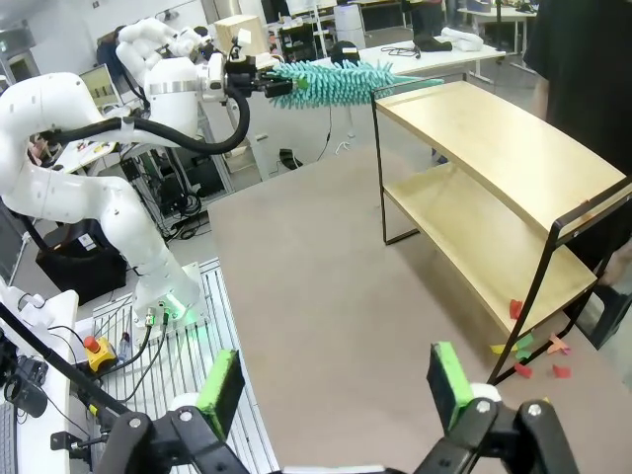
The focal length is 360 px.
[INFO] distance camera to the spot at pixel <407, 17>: 552 centimeters.
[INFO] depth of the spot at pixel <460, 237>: 56 centimeters.
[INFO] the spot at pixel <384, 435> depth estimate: 50 centimeters.
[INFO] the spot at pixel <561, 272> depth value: 46 centimeters.
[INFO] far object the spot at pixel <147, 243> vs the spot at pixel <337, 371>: The spot at pixel <147, 243>.
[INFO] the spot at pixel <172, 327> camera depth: 90 centimeters.
